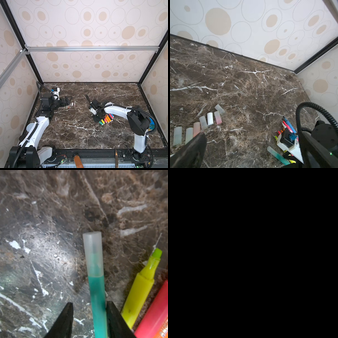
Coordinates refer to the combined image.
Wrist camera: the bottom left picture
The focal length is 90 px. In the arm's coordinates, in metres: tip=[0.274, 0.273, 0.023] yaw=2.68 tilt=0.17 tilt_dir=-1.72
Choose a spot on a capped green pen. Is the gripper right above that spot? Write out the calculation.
Capped green pen: pixel (97, 289)
Where the gripper would land: (89, 306)
Gap right in the image ≈ 0.007 m
Gap up in the image ≈ 0.021 m
Image right, in the arm's axes = (cos(yaw), sin(yaw)) = (cos(2.68), sin(2.68)) = (-0.895, 0.445)
Image up, in the arm's axes = (-sin(yaw), cos(yaw)) = (-0.445, -0.895)
Move = gap right × image right + gap up × image up = 0.007 × (-0.895, 0.445) + 0.021 × (-0.445, -0.895) = (-0.016, -0.016) m
New position = tip + move = (0.274, 0.273) + (-0.016, -0.016) = (0.258, 0.257) m
Length of the move = √((-0.016)² + (-0.016)²) = 0.023 m
Lined up (within 0.02 m)? 0.023 ≥ 0.02, so no
